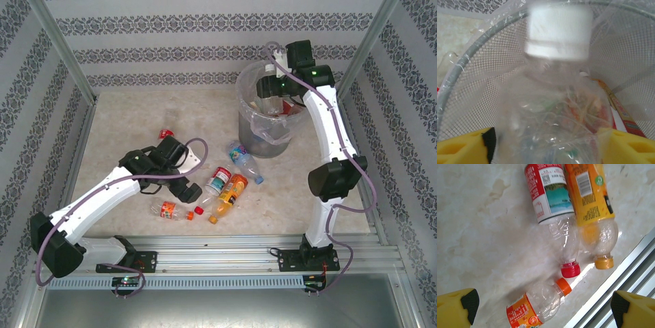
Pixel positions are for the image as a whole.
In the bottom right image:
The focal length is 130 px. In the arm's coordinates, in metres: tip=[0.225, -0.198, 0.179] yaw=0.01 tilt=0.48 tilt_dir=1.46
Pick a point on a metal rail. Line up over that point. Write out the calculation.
Metal rail: at (631, 273)
Going straight down, the gripper lands at: (538, 267)
Error right in the picture: about 0.187 m
Error up in the picture: about -0.013 m
Picture right, in the arm's axes = (cos(yaw), sin(yaw)) = (cos(0.01), sin(0.01)) = (1.000, 0.010)
Picture up, in the arm's axes = (-sin(yaw), cos(yaw)) = (-0.010, 1.000)
Move = error right * picture right + error up * picture up = 0.187 * (1.000, 0.010) + (-0.013) * (-0.010, 1.000) = (0.187, -0.011) m
Target = tip + move = (0.225, -0.198) + (0.187, -0.011) = (0.412, -0.209) m
Length of the move = sqrt(0.187^2 + (-0.011)^2) = 0.187 m
Lined up before moving (within 0.02 m)? 0.187 >= 0.02, so no
